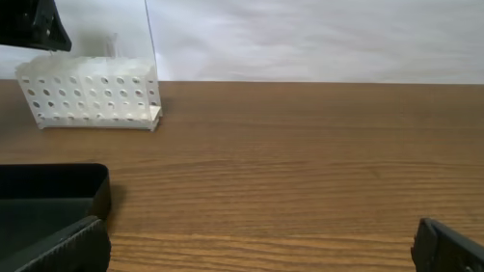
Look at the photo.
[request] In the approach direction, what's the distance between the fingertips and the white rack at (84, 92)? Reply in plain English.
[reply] In the gripper's forward direction, the gap from the tips to the white rack at (84, 92) measures 13.6 inches.
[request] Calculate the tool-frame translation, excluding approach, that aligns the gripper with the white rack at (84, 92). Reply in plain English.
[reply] Aligning the claw with the white rack at (84, 92) in gripper coordinates takes 10.0 inches to the left and 3.0 inches down.
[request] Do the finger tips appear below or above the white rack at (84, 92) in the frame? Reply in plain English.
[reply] In the frame, the finger tips are below the white rack at (84, 92).
